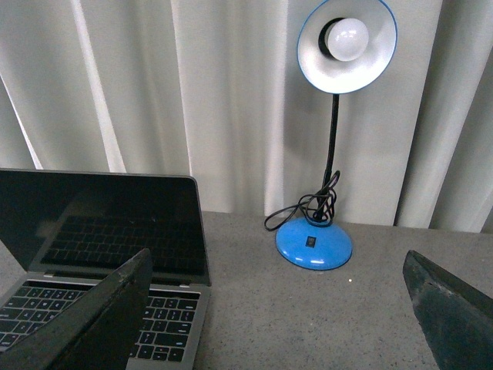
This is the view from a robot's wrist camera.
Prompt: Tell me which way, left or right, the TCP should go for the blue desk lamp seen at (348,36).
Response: Should be right.

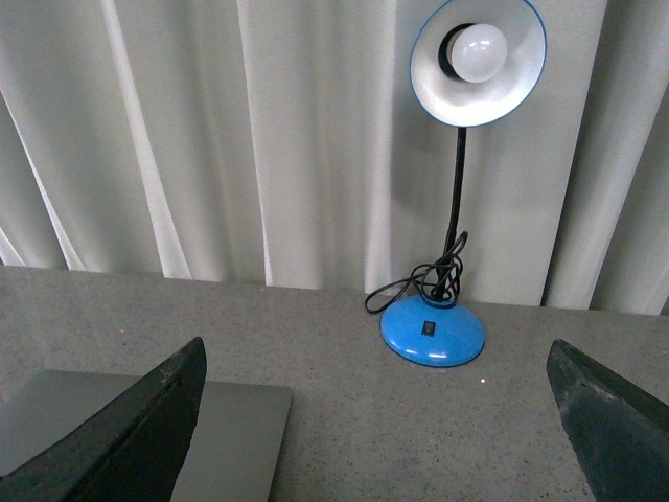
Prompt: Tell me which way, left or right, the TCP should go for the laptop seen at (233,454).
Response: Should be left.

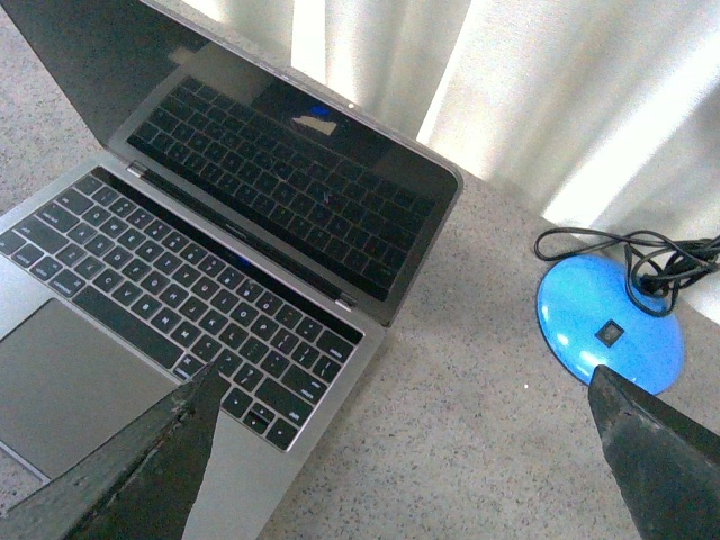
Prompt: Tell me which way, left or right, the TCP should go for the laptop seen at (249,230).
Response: Should be left.

